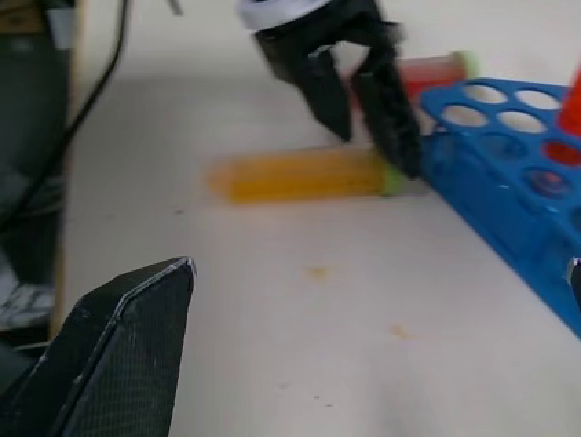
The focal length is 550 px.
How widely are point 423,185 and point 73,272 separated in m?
0.203

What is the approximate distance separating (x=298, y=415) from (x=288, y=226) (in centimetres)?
11.2

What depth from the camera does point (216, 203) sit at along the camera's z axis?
312 mm

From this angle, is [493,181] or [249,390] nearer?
[249,390]

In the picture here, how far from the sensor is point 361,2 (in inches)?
10.62

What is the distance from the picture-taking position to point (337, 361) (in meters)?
0.238

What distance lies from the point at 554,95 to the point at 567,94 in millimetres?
37

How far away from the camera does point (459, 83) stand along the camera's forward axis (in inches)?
13.56

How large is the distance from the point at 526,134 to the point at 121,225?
23.1 centimetres

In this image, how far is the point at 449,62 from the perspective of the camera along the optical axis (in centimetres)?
39.8

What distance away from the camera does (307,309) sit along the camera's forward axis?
0.260 metres

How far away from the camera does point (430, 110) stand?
31.6 centimetres

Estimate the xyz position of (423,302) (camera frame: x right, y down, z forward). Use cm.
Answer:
(6.7, 4.2, 26.6)

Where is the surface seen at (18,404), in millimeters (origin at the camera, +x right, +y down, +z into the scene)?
(-29, 20, 59)

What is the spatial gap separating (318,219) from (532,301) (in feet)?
0.399

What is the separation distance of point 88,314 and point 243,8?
0.769ft

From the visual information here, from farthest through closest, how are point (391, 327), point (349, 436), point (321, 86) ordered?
1. point (321, 86)
2. point (391, 327)
3. point (349, 436)

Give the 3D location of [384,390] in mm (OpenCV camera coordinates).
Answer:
(41, 74, 228)

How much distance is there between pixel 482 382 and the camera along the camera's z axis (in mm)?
232

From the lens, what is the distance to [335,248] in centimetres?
29.0

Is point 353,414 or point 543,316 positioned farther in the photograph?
point 543,316

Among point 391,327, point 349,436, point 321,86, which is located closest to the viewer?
point 349,436

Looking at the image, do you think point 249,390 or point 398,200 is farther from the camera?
point 398,200
